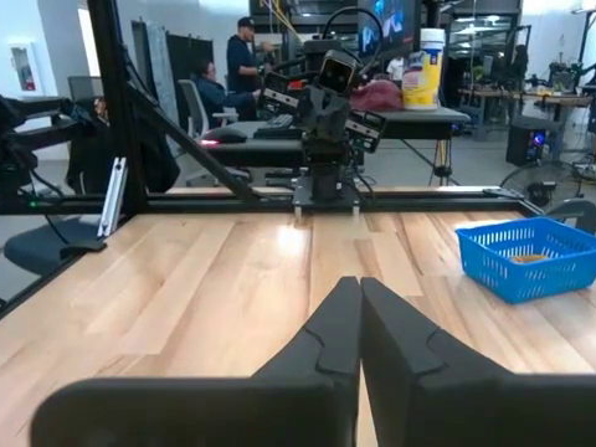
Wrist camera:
The distance between the lens and the surface at <455, 214> is 737mm.
Between the surface at <76, 282> and the surface at <577, 35>, the one more in the foreground is the surface at <76, 282>.
The camera is separated from the surface at <575, 67> by 4770mm.
The depth of the surface at <304, 170> is 866mm.
